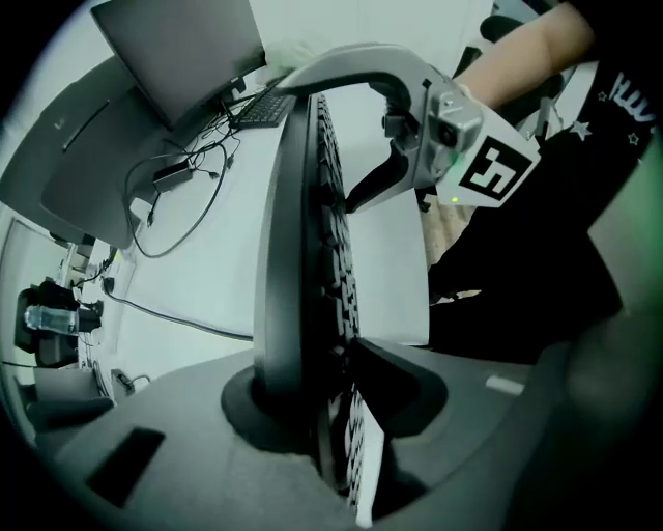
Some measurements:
Which is at less depth: pixel (263, 142) or pixel (425, 259)? Pixel (425, 259)
Which is at less depth: pixel (264, 179) or pixel (405, 314)? Pixel (405, 314)
Which is at less depth: pixel (357, 276) or pixel (249, 174)? Pixel (357, 276)
In this picture, how far from the camera is pixel (232, 287)? [mm] 183 millimeters
How distant is pixel (357, 276) from pixel (425, 259)? [mm] 94 millimeters
Give me the direct distance from pixel (405, 314) to pixel (263, 142). [mm] 414 millimeters
